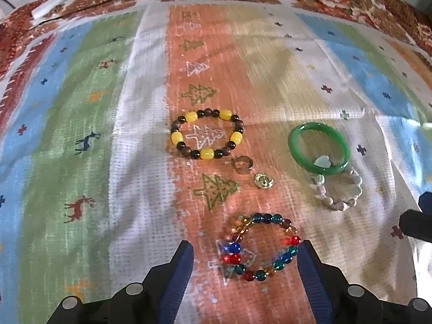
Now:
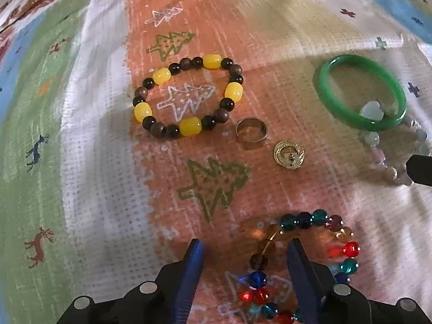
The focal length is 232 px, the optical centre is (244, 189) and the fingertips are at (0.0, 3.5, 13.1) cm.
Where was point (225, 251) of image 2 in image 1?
[218, 228]
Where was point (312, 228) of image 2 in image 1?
[272, 224]
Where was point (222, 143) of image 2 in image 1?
[224, 167]
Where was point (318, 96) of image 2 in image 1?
[288, 149]
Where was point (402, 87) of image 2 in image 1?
[351, 148]
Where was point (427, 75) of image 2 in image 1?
[376, 139]
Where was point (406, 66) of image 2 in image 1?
[360, 133]
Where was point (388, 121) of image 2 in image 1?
[333, 169]
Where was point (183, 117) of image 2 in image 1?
[203, 147]
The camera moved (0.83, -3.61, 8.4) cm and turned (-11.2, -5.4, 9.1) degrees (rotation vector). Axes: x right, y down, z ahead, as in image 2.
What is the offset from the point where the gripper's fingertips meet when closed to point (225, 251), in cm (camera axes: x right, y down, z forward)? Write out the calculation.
In image 1: (218, 228)
Lens distortion: small
Corrected for the turn = (218, 228) rotated by (11.2, 5.4, -9.1) degrees = (243, 184)
Shift in y = 184 - 251 = -67 px
Pixels from centre = 184 - 189 = -5 px
Depth = (focal length * move down - pixels from centre * move ahead) / shift = (232 * (-3.61) - (-5) * 8.4) / (-67) = (-837.52 - (-42)) / (-67) = -795.52 / (-67) = 11.9 cm
Right of the camera = (x - centre x) * depth / focal length = (225 - 244) * 11.9 / 232 = -1.0 cm
Down from the camera = (y - centre y) * depth / focal length = (251 - 189) * 11.9 / 232 = 3.2 cm
Offset = (right, down, depth) - fingertips = (-1.0, 3.2, 11.9) - (0.0, 3.5, 13.1) = (-1.0, -0.3, -1.2) cm
Between the fingers? yes
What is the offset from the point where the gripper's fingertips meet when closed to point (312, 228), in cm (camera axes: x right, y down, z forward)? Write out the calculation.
In image 1: (272, 224)
Lens distortion: small
Corrected for the turn = (272, 224) rotated by (11.2, 5.4, -9.1) degrees = (296, 172)
Shift in y = 172 - 228 = -56 px
Pixels from centre = 172 - 189 = -17 px
Depth = (focal length * move down - pixels from centre * move ahead) / shift = (232 * (-3.61) - (-17) * 8.4) / (-56) = (-837.52 - (-142.8)) / (-56) = -694.72 / (-56) = 12.4 cm
Right of the camera: about 3.8 cm
Down from the camera: about 2.2 cm
Offset = (right, down, depth) - fingertips = (3.8, 2.2, 12.4) - (0.0, 3.5, 13.1) = (3.8, -1.3, -0.7) cm
Between the fingers? maybe
